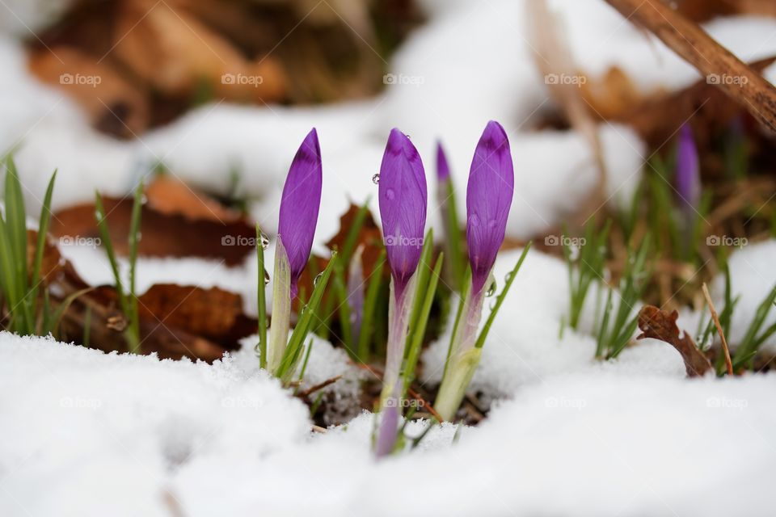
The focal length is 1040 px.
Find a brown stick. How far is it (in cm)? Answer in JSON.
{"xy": [719, 329], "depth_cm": 24.6}
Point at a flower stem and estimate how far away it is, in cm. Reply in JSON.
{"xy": [393, 367], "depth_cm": 23.6}
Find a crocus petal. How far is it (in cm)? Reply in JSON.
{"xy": [487, 201], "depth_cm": 22.4}
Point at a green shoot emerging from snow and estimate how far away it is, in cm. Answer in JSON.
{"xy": [120, 287], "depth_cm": 26.7}
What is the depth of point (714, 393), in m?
0.219
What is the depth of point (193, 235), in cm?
33.0
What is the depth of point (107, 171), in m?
0.393
